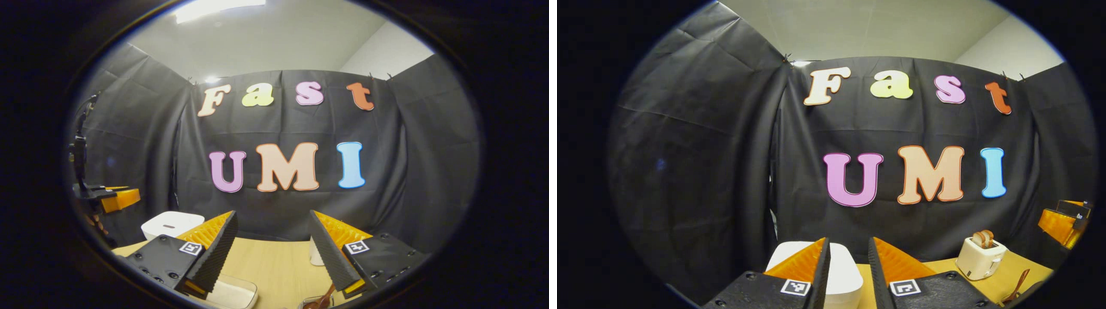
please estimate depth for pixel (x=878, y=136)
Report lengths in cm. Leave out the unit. 74.3
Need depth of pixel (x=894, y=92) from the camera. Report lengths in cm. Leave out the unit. 75.8
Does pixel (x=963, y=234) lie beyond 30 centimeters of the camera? Yes
